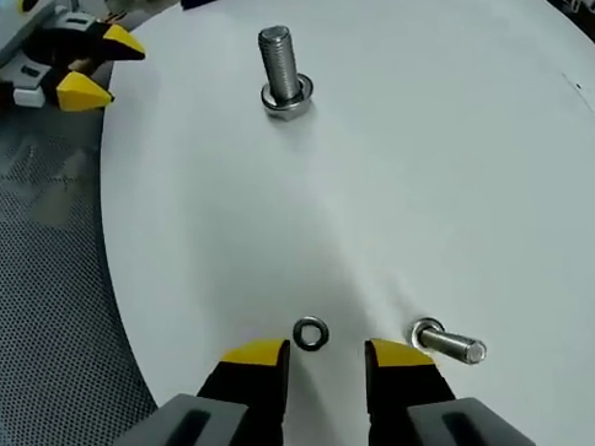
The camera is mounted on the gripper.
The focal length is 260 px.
(1) Can you see whether the small loose bolt @ 448,343 or the white desk @ 460,156 is farther from the camera?
Solution: the white desk
(2) Can you see whether the threaded stud @ 280,65 or pixel 148,136 is farther from the camera?
Solution: pixel 148,136
(3) Can you see whether pixel 306,108 or pixel 391,205 is farther from the camera?
Solution: pixel 306,108
(4) Depth of pixel 177,377 from the viewer (m)?
Solution: 0.134 m
